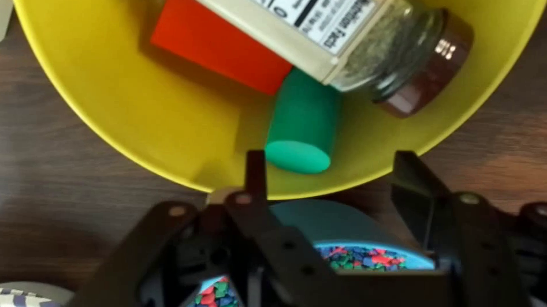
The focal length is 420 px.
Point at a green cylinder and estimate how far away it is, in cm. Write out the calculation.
Position in the image: (301, 141)
Opposite edges: (273, 115), (335, 130)
Span in pixels = √((335 − 273)² + (130 − 115)²) = 64 px
Real span ≈ 2.7 cm
Depth = focal length × real span / span in pixels = 420 × 2.7 / 64 = 17.7 cm
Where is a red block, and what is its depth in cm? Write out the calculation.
Position in the image: (193, 32)
Opposite edges: (161, 13), (279, 87)
Span in pixels = √((279 − 161)² + (87 − 13)²) = 139 px
Real span ≈ 6.0 cm
Depth = focal length × real span / span in pixels = 420 × 6.0 / 139 = 18.1 cm
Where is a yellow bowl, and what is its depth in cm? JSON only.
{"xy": [182, 120], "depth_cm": 18.7}
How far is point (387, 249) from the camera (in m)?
0.207
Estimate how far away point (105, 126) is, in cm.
15.8
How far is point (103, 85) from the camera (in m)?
0.164
